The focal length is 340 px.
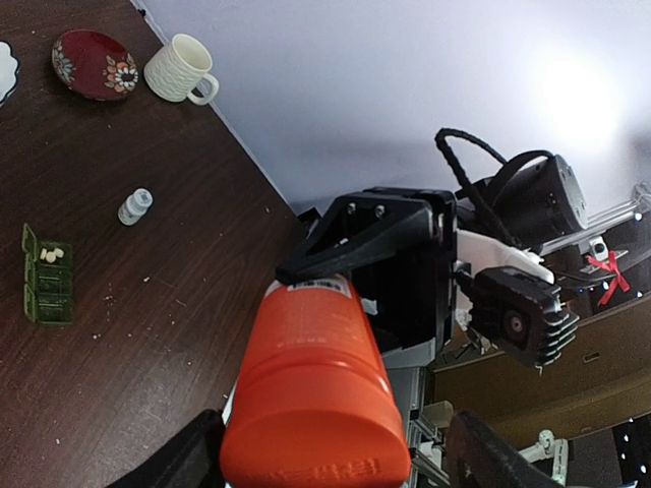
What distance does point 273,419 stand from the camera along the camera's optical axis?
0.071 meters

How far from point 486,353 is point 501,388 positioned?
0.468 m

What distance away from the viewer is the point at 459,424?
86 mm

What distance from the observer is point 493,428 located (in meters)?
2.258

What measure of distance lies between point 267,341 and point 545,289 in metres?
0.119

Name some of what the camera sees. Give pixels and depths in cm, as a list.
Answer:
- pills (49, 254): 27.7 cm

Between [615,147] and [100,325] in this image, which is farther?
[615,147]

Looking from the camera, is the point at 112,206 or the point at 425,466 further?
the point at 425,466

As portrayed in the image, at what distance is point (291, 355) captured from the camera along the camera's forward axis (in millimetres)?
90

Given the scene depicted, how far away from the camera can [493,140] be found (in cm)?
60.2

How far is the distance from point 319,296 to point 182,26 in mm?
746

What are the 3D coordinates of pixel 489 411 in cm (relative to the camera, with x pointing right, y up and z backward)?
(126.4, -127.7, -240.5)

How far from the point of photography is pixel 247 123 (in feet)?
2.249

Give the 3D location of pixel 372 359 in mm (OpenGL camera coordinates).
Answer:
(12, -32, -101)

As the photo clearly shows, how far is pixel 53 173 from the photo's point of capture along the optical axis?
12.19 inches

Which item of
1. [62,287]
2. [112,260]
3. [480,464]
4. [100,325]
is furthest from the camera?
[112,260]

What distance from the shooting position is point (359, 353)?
97 mm

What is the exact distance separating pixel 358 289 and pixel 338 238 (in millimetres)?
48
